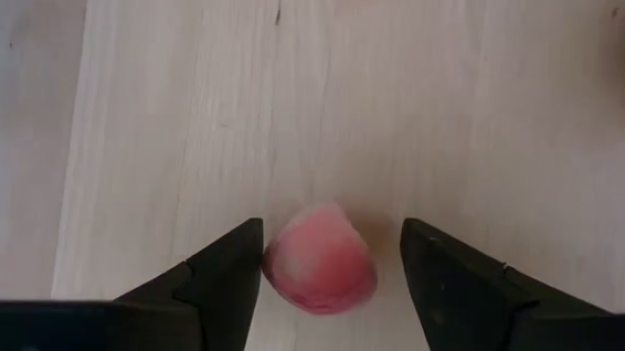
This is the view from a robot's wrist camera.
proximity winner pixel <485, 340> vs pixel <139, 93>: pixel <485, 340>
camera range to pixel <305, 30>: 11.9 centimetres
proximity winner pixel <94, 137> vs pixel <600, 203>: pixel <600, 203>
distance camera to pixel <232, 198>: 12.1 centimetres
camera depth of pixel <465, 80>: 11.2 centimetres
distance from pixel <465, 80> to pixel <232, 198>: 8.4 centimetres
